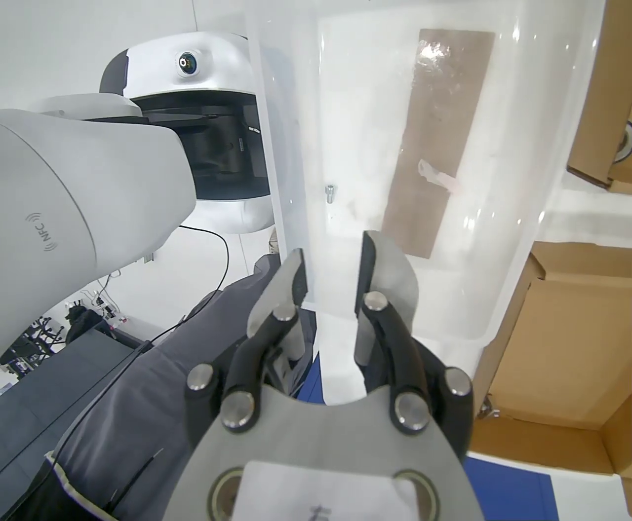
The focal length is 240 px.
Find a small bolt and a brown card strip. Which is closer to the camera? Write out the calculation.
Small bolt: at (330, 189), depth ~ 28.1 cm
Brown card strip: at (453, 60), depth ~ 19.4 cm
Depths: 19.4 < 28.1
Answer: brown card strip
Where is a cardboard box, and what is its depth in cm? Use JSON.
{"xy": [556, 369], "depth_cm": 29.0}
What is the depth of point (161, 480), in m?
0.361
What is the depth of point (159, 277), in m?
1.738
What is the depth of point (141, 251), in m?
0.309
